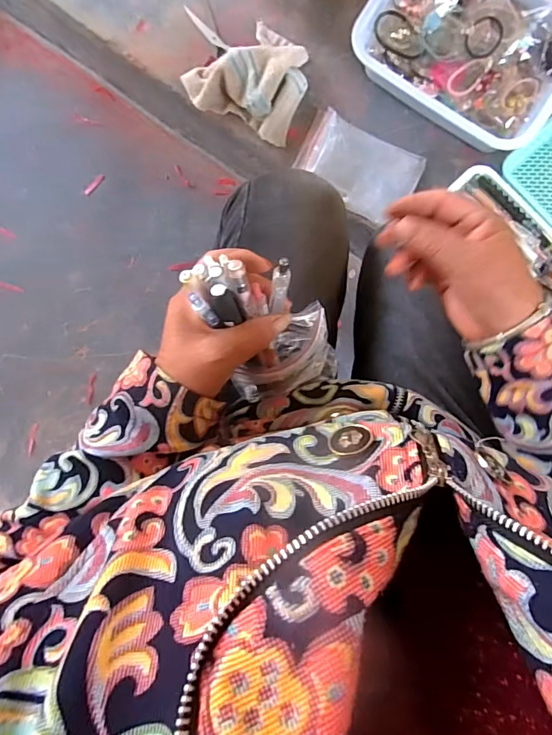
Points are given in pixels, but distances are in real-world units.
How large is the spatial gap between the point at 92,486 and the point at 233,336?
0.14 meters

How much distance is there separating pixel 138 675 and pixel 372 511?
106 mm

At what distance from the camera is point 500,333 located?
11.75 inches

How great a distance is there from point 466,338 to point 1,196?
913 mm

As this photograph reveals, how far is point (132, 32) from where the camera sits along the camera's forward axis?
0.69 meters

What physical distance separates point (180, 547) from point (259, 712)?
90mm

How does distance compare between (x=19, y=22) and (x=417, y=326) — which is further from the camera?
(x=19, y=22)

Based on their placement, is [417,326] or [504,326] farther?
[417,326]

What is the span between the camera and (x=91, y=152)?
34.32 inches

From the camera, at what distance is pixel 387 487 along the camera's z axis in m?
0.20

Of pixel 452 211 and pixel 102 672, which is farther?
pixel 452 211

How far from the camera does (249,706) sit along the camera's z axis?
12.6cm

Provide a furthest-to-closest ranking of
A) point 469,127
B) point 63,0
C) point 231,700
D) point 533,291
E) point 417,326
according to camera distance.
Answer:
point 63,0
point 469,127
point 417,326
point 533,291
point 231,700

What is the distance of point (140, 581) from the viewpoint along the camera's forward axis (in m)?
0.20

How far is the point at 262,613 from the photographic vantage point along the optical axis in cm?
13.8

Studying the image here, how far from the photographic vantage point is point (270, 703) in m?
0.13

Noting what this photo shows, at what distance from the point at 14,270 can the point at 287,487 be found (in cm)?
86.2

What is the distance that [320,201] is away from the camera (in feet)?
1.34

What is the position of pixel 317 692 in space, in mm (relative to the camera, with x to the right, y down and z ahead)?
(12, 91, 126)

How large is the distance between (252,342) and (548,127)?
0.62 meters

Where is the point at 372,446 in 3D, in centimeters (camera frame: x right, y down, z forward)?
(5.1, 4.1, 23.2)

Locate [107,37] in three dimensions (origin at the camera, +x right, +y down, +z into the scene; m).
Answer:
(-0.256, -0.508, 0.691)

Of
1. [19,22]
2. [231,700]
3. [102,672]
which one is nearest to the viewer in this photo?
[231,700]
